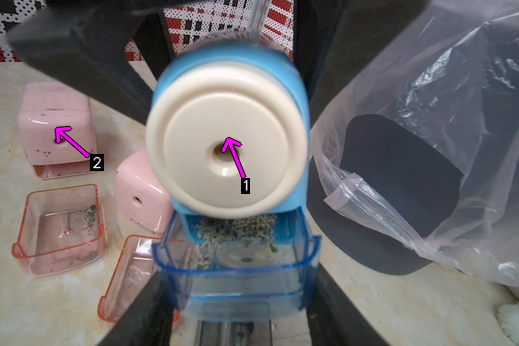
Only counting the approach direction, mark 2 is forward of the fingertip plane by 5 inches.
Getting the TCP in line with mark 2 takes 6 inches left and 1 inch up.
